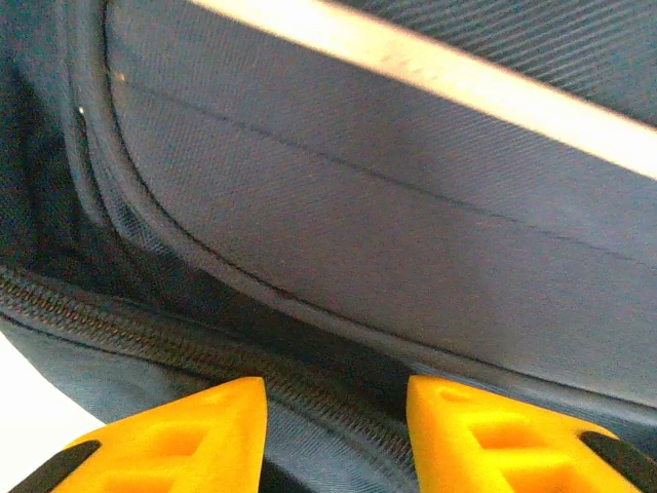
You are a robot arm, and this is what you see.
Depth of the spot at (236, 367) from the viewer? 9.2 centimetres.
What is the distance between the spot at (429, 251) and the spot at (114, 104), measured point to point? 7.0 centimetres.
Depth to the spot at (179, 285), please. 9.6 centimetres.
